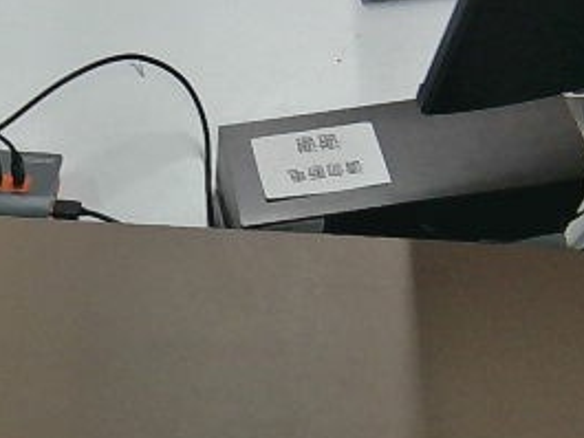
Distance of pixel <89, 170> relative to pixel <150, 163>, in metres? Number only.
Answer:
0.045
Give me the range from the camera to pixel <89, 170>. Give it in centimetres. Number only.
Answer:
72.9
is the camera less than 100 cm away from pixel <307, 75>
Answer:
yes
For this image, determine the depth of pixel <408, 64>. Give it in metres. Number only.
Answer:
0.806
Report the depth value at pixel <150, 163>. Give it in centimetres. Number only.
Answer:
73.7
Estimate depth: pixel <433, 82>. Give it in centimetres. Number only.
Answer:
58.0
